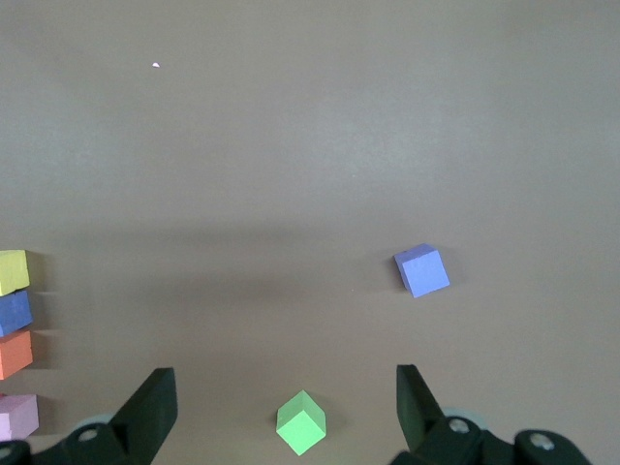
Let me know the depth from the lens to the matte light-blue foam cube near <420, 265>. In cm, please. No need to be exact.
57

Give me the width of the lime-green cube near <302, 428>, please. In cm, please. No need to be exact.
8

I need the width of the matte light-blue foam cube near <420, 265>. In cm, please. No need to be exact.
6

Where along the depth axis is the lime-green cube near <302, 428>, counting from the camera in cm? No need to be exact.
61

